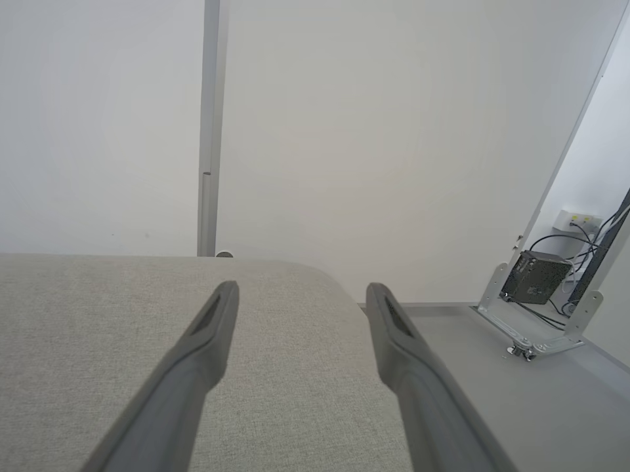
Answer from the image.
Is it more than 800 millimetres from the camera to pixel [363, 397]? No
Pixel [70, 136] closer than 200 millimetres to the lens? No
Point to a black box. [535, 275]
